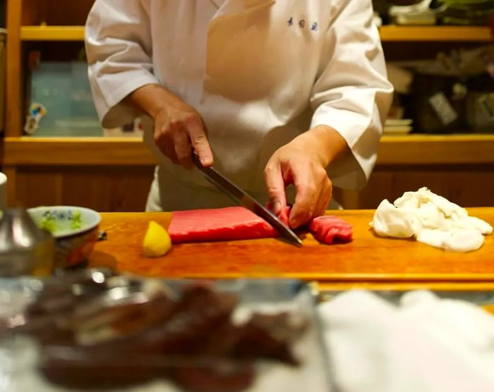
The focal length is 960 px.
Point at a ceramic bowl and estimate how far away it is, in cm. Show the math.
Position in the image: (68, 231)
Edges: (45, 206), (89, 254)
Apparent span = sqrt((89 - 45)^2 + (254 - 206)^2) = 65 px
True span ≈ 9.6 cm
Depth = focal length * true span / apparent span = 960 * 9.6 / 65 = 141.8 cm
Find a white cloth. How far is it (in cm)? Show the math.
Position in the image: (430, 222)
Edges: (376, 211), (490, 233)
Apparent span = sqrt((490 - 376)^2 + (233 - 211)^2) = 116 px
True span ≈ 19.1 cm
Depth = focal length * true span / apparent span = 960 * 19.1 / 116 = 158.1 cm
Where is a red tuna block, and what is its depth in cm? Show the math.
Position in the image: (219, 225)
Edges: (168, 228), (271, 226)
Apparent span = sqrt((271 - 168)^2 + (228 - 226)^2) = 103 px
True span ≈ 16.8 cm
Depth = focal length * true span / apparent span = 960 * 16.8 / 103 = 156.6 cm
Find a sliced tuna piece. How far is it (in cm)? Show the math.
Position in the image: (331, 229)
Edges: (309, 225), (352, 233)
Apparent span = sqrt((352 - 309)^2 + (233 - 225)^2) = 44 px
True span ≈ 7.1 cm
Depth = focal length * true span / apparent span = 960 * 7.1 / 44 = 154.9 cm
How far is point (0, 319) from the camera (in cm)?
104.2
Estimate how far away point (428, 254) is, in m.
1.496
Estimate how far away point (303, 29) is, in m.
1.852
